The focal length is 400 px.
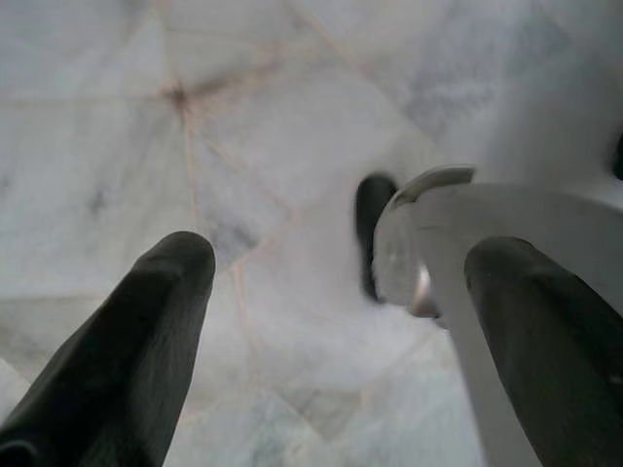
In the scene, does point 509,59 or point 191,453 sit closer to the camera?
point 509,59

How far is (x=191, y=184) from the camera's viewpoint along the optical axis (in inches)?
24.02

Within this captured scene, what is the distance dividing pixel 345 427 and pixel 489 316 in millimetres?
619

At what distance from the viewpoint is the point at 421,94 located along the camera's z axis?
586mm

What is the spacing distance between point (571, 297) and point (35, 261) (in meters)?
0.76

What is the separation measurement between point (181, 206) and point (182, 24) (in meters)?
0.27

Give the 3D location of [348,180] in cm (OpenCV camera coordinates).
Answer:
(5.0, -7.8, 60.0)

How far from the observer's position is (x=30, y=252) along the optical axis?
2.099 feet

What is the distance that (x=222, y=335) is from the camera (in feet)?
2.06

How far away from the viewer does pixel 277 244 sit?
2.007 ft

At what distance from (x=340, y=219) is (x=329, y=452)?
0.38 meters

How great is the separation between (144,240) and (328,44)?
40.9 centimetres

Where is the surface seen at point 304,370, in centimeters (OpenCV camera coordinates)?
(-1.6, 21.8, 62.9)

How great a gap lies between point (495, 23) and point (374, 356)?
526mm

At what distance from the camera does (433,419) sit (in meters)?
0.62

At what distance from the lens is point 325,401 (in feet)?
2.08

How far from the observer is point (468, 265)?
0.335 feet

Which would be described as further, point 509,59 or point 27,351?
point 27,351

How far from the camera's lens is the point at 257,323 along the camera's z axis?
0.62 meters

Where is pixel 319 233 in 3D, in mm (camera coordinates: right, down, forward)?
(8, 1, 608)
